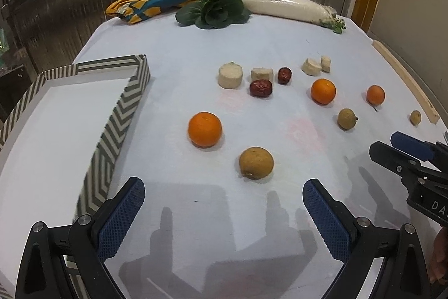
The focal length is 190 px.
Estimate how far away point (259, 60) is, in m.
0.285
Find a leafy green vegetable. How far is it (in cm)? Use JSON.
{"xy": [223, 10], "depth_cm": 38.2}
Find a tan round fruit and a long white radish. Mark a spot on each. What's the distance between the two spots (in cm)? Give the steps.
Tan round fruit: at (256, 160), depth ≈ 14.7 cm
Long white radish: at (270, 3), depth ≈ 41.1 cm
Difference in the image plane ≈ 35.8 cm
Depth difference = 41.1 - 14.7 = 26.4 cm
Straight-line distance = sqrt(difference in the image plane^2 + depth difference^2) = sqrt(35.8^2 + 26.4^2) = 44.5 cm
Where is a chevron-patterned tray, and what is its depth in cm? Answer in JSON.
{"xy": [92, 196], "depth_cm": 11.8}
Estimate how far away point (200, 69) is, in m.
0.265
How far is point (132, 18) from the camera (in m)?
0.391
